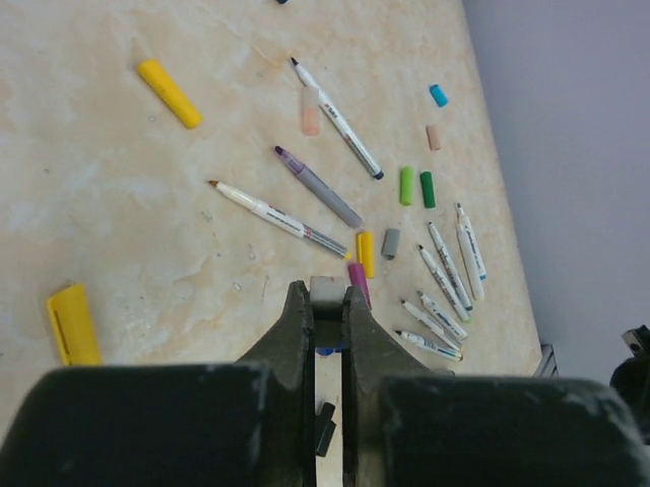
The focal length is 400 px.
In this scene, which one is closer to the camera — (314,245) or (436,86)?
(314,245)

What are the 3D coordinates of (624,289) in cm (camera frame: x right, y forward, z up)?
(51.0, 68.0, -7.9)

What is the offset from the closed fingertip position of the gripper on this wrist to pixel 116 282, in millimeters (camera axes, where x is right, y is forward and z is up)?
(-106, 44, 0)

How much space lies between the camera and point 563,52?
2.211ft

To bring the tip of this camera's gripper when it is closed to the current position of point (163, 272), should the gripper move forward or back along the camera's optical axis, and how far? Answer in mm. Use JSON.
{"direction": "forward", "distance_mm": 63}

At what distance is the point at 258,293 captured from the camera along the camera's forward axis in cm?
25.8

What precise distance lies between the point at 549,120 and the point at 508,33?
0.18 m

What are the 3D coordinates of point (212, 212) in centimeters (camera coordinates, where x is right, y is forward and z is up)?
(-7.2, 24.2, 1.9)

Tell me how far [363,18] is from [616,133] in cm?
49.6

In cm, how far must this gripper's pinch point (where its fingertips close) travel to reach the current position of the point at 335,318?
4.1

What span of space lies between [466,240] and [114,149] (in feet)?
1.41

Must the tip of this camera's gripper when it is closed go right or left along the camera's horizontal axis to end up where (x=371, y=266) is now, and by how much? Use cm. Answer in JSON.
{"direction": "right", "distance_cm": 3.4}

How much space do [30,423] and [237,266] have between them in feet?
0.72

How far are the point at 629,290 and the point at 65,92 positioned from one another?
0.82 meters

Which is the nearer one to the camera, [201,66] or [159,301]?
[159,301]

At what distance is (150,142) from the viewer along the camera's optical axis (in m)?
0.22

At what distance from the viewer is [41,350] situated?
0.546 feet

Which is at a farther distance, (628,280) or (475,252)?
(628,280)

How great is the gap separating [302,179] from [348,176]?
6.7 centimetres

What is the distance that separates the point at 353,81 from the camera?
0.39 metres

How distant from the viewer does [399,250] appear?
1.318 feet

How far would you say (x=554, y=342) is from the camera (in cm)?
76.8

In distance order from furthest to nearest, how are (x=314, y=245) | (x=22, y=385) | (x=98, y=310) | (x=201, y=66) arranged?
(x=314, y=245) → (x=201, y=66) → (x=98, y=310) → (x=22, y=385)

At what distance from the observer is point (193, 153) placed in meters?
0.24

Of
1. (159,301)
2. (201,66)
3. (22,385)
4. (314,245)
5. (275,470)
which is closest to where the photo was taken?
(275,470)

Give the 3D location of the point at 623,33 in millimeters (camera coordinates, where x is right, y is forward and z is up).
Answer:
(464, 623, 333)

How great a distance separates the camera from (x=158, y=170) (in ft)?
0.72
